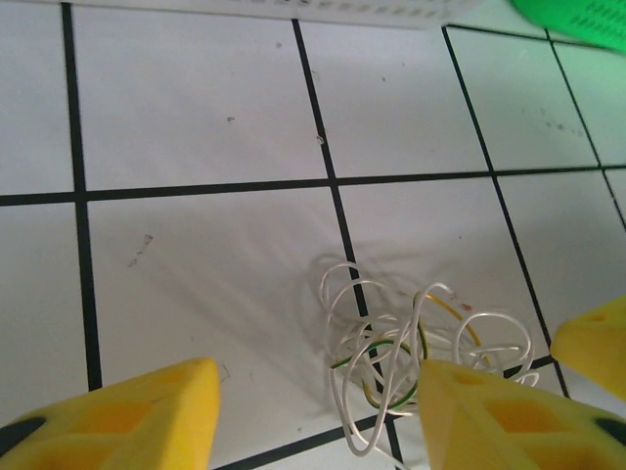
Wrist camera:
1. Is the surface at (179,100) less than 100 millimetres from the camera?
no
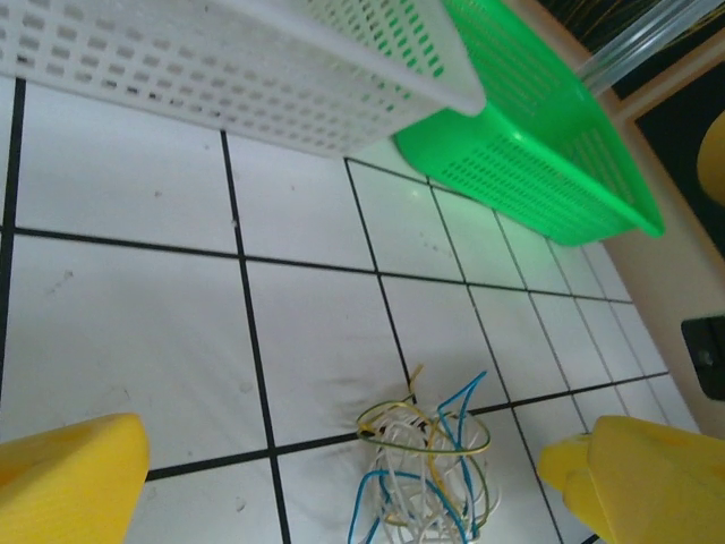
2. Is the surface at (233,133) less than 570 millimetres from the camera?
yes
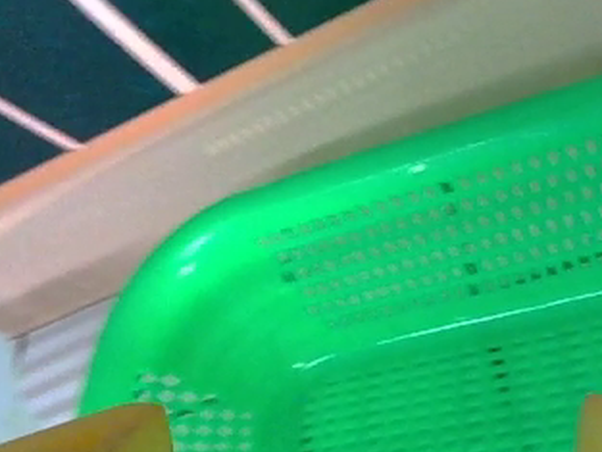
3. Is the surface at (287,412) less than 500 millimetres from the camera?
yes
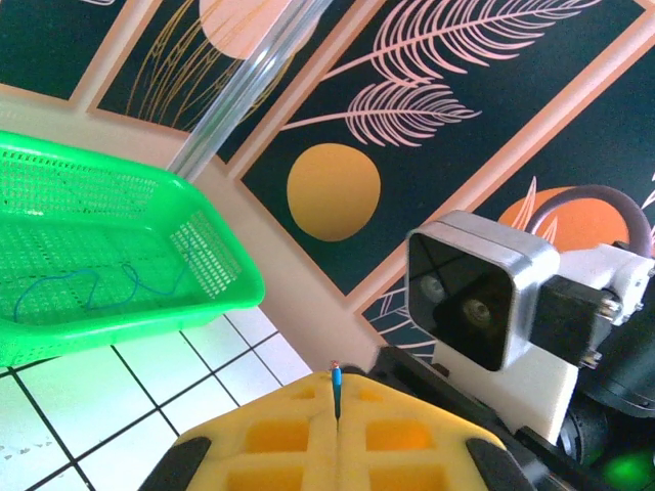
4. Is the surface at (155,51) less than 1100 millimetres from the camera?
yes
